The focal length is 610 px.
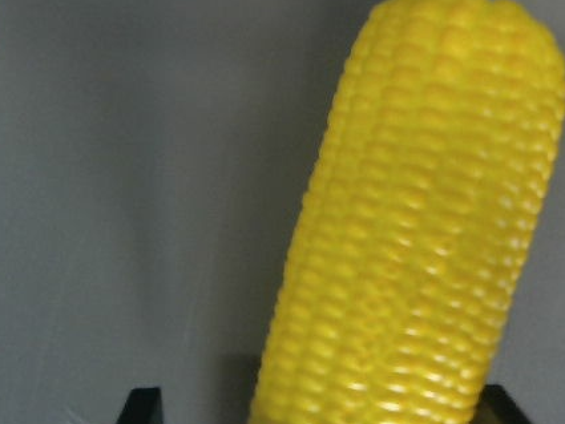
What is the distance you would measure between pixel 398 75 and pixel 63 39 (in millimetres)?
93

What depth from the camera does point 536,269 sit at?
0.172 m

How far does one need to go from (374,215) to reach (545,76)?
0.151 ft

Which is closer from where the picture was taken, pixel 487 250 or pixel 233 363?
pixel 487 250

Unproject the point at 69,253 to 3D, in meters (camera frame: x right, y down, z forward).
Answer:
(-0.057, 0.011, 0.164)

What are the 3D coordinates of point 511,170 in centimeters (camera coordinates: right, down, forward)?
(4.7, -0.8, 12.7)

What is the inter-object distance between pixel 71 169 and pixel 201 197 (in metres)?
0.036

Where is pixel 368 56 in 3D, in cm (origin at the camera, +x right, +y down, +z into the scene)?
(1.9, -3.4, 13.3)

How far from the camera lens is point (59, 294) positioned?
0.539ft

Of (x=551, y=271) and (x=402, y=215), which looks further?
(x=551, y=271)

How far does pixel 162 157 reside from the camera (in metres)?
0.166

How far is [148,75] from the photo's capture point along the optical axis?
165 mm

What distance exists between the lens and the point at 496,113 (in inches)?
4.94

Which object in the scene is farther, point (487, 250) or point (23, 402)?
point (23, 402)

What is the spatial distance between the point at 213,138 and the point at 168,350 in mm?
58

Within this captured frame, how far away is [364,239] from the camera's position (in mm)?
128

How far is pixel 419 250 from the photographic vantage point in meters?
0.126

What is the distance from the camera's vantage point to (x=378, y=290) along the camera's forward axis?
5.01 inches

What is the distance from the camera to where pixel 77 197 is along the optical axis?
164 mm

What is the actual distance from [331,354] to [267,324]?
41 millimetres

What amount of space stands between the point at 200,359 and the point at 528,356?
9.0 cm
